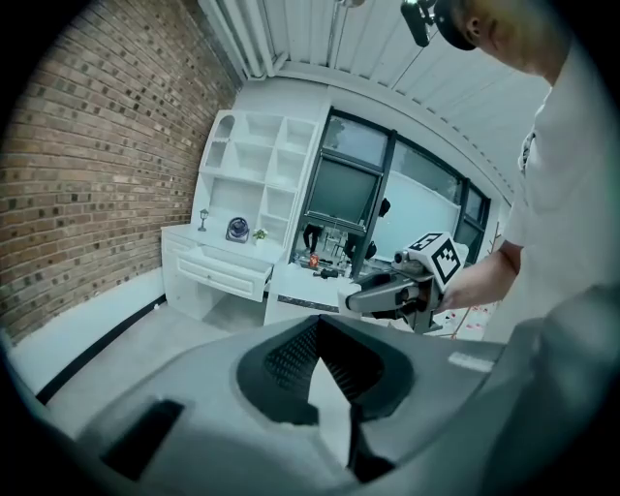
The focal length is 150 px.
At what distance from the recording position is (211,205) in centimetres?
142.2

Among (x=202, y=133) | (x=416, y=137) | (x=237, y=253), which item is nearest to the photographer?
(x=237, y=253)

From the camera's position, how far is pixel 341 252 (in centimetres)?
209.1

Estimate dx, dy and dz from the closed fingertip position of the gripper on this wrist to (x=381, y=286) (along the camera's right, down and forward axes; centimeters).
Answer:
(9.9, 0.9, 10.3)

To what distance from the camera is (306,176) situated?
1206 mm

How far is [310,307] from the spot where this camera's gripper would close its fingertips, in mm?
1802

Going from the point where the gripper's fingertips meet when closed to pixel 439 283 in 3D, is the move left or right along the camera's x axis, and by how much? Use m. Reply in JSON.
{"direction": "right", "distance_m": 0.176}

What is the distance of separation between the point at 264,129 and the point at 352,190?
1284 mm

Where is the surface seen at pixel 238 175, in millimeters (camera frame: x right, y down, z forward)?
(-652, -620, 1127)

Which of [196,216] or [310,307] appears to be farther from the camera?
[310,307]

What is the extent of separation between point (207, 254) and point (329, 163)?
1.726 m

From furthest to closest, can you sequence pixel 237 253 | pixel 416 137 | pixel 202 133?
pixel 416 137 → pixel 202 133 → pixel 237 253

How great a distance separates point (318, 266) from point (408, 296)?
1.829 metres

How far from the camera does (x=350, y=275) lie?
81.39 inches

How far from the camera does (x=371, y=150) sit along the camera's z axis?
5.716 feet

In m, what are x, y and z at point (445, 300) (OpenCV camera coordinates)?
(0.227, 0.094, 0.191)

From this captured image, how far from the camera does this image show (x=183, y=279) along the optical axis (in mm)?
918

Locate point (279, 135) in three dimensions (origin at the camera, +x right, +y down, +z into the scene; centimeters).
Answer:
(-28.8, -95.3, 105.4)

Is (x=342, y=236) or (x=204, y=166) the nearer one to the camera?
(x=204, y=166)

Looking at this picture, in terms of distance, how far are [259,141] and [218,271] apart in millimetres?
1334

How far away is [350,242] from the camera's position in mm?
2053

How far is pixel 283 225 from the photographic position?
139.1 centimetres

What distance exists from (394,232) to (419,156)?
133.7 centimetres

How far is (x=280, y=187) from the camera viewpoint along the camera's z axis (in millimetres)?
1158

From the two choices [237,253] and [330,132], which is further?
[330,132]

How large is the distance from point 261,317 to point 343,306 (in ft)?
4.701

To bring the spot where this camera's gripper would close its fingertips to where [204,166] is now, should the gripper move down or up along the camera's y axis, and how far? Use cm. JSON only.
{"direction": "up", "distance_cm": 79.5}
